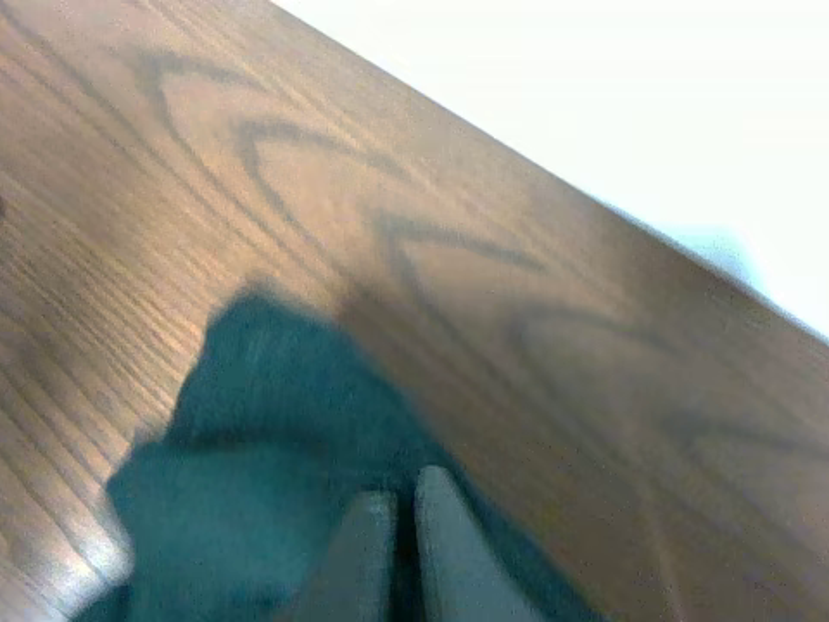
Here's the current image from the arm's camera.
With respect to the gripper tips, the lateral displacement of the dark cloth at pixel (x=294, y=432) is 5.8 cm to the left.
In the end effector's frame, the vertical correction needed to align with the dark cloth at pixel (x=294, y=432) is 10.7 cm down.
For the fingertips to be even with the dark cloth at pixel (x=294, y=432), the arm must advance 16.4 cm.
